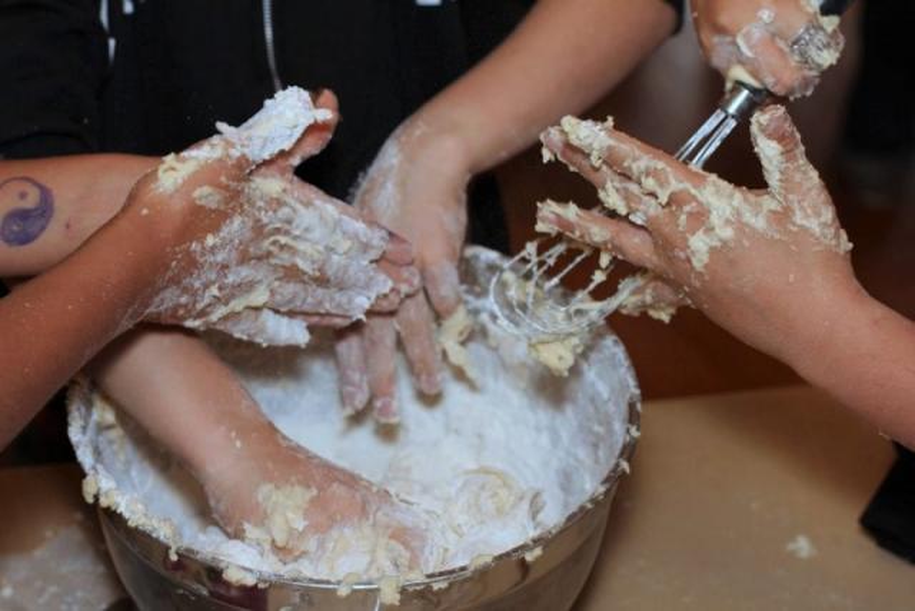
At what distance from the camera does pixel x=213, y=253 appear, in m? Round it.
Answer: It's roughly 0.87 m from the lens.
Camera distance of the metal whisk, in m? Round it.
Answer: Looks like 1.02 m.
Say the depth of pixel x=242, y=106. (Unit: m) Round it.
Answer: Its depth is about 1.04 m.
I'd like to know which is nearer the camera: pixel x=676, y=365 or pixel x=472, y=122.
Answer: Looks like pixel x=472, y=122.
